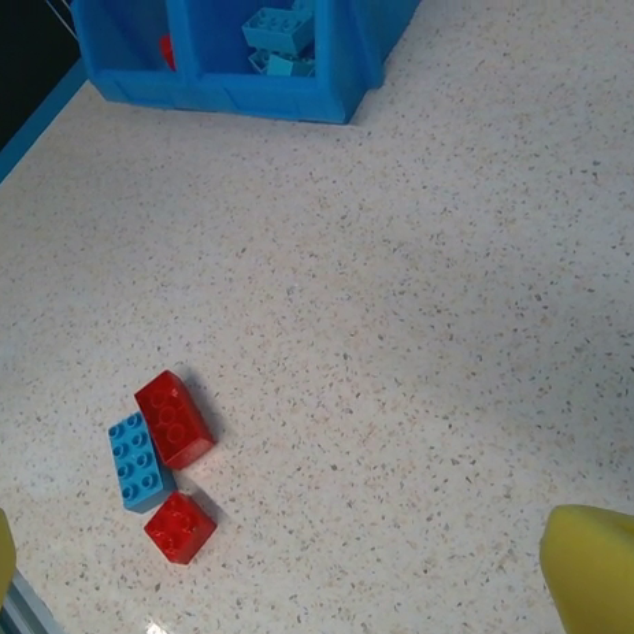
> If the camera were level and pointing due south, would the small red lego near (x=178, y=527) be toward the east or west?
east
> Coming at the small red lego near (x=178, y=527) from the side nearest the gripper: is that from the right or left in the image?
right
